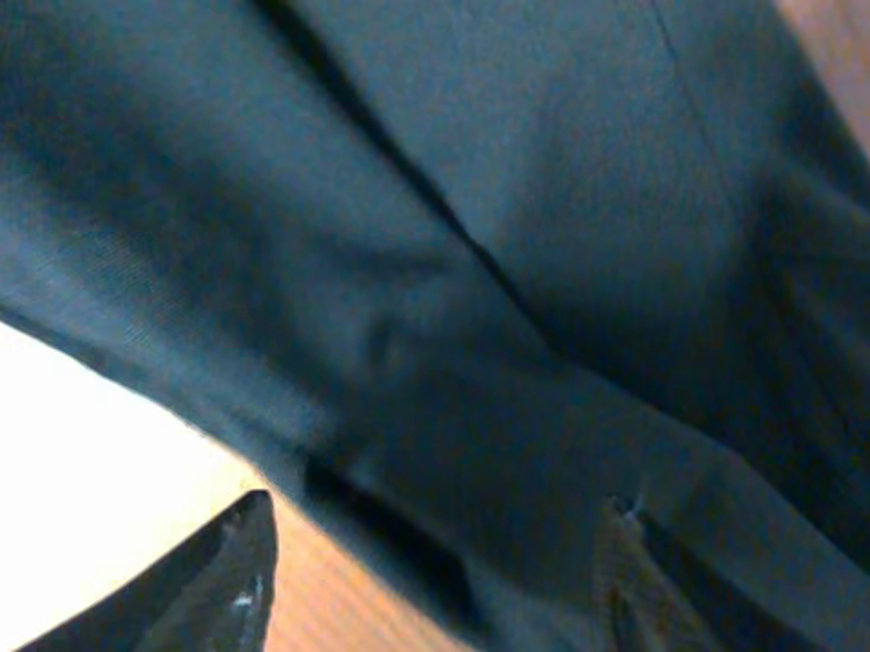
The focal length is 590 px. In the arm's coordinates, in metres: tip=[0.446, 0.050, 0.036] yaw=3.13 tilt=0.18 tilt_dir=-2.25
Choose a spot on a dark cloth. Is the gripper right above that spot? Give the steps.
Dark cloth: at (481, 245)
Going straight down, the gripper lands at: (418, 438)
Error right in the picture ≈ 0.015 m
Error up in the picture ≈ 0.041 m
Picture right, in the arm's axes = (cos(yaw), sin(yaw)) = (cos(3.13), sin(3.13)) = (-1.000, 0.012)
Picture up, in the arm's axes = (-sin(yaw), cos(yaw)) = (-0.012, -1.000)
Move = error right × picture right + error up × picture up = 0.015 × (-1.000, 0.012) + 0.041 × (-0.012, -1.000) = (-0.015, -0.041) m
New position = tip + move = (0.446, 0.050) + (-0.015, -0.041) = (0.431, 0.009) m
Distance to move = √((-0.015)² + (-0.041)²) = 0.044 m
Lined up (within 0.02 m)? 0.044 ≥ 0.02, so no
